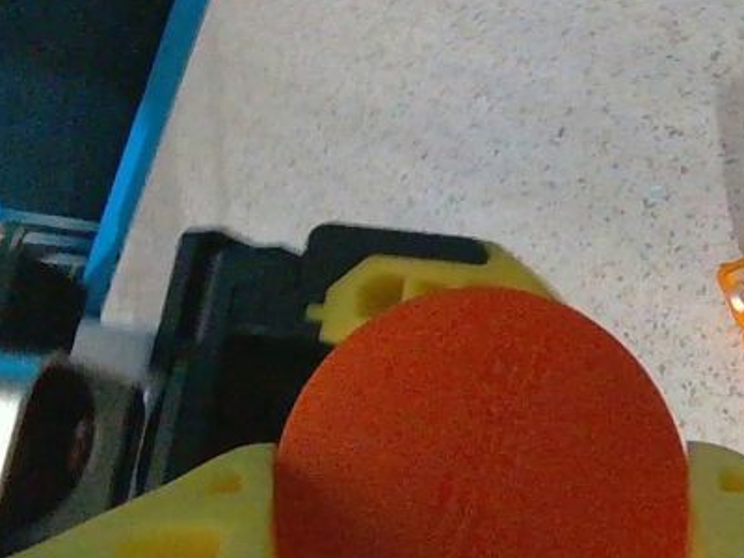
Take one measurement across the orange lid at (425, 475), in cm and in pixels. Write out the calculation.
Real size ≈ 4.3 cm
Endpoints: (276, 475), (685, 475)
Apparent size = 685 - 276 = 409 px
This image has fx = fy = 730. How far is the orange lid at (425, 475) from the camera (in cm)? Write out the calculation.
Depth = focal length × real size / apparent size = 730 × 4.3 / 409 = 7.7 cm
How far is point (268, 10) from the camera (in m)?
0.567
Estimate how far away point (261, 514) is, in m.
0.073
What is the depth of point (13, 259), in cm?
11.1
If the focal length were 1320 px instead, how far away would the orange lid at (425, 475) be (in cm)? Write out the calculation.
Depth = focal length × real size / apparent size = 1320 × 4.3 / 409 = 13.9 cm
